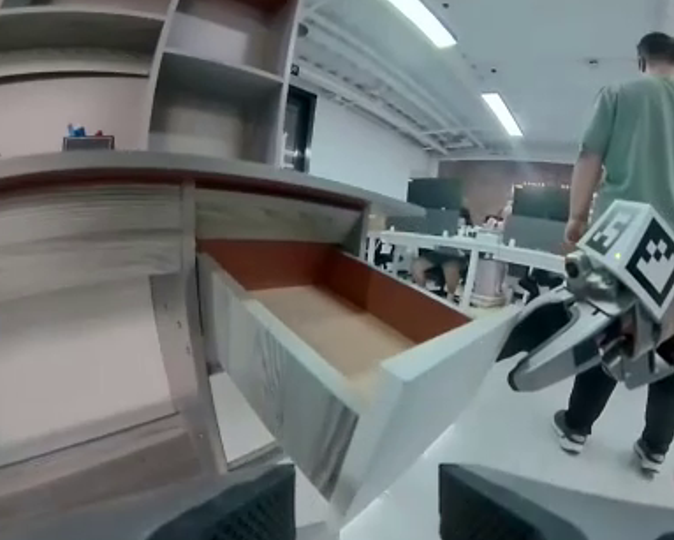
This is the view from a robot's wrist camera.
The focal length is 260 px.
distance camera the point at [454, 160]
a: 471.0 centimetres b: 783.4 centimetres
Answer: a: 471.0 centimetres
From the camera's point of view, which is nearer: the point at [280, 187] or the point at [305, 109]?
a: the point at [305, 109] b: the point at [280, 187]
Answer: b: the point at [280, 187]
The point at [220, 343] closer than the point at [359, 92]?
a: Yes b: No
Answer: a: Yes
